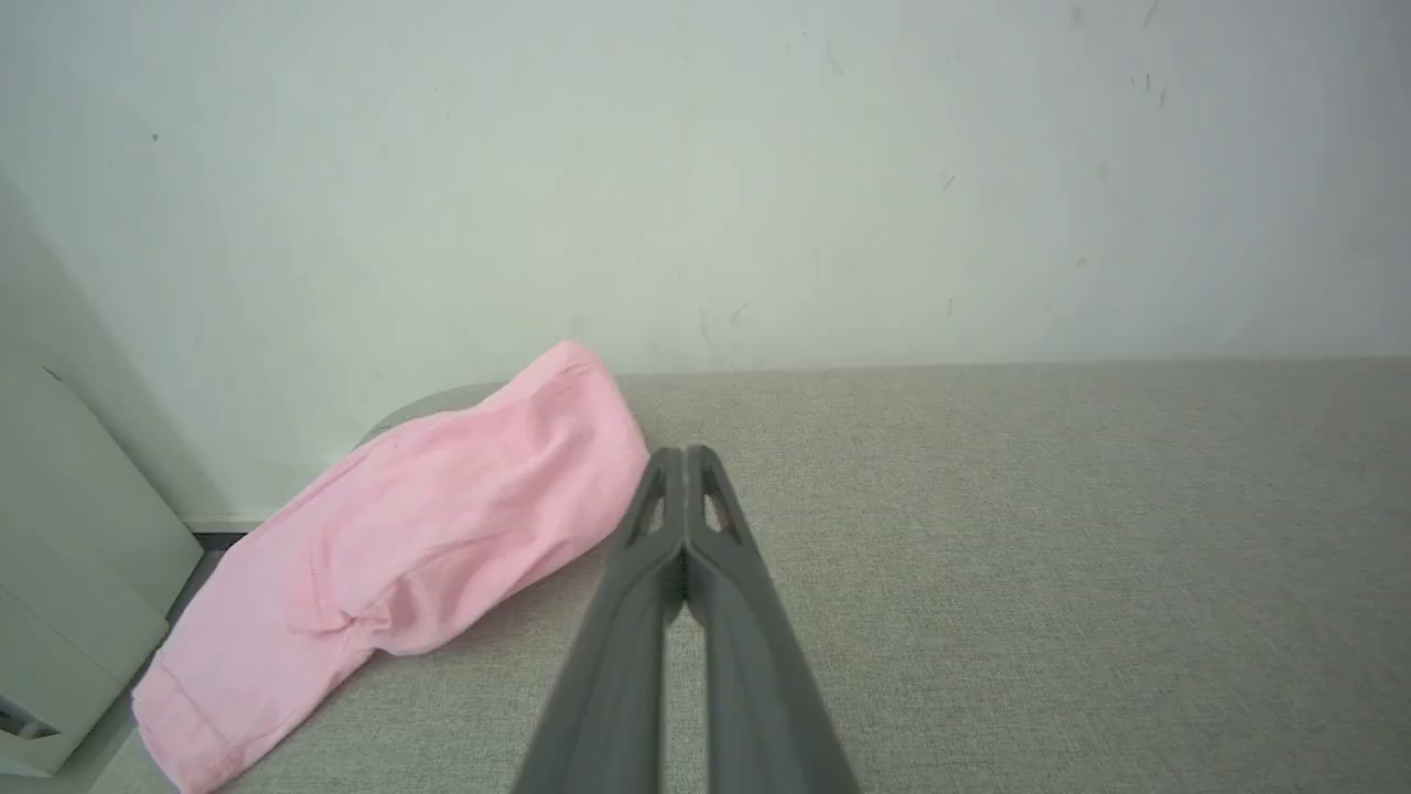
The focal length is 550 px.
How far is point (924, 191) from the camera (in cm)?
51.5
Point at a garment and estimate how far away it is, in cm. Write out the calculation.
Pixel: (487, 489)
Endpoints: (135, 715), (624, 404)
Span in the image = sqrt((624 - 135)**2 + (715 - 404)**2) = 580 px
Actual span ~ 29.0 cm
Distance from the camera = focal length * actual span / span in the image = 550 * 29.0 / 580 = 27.5 cm
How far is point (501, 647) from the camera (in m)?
0.250
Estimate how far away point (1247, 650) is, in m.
0.218
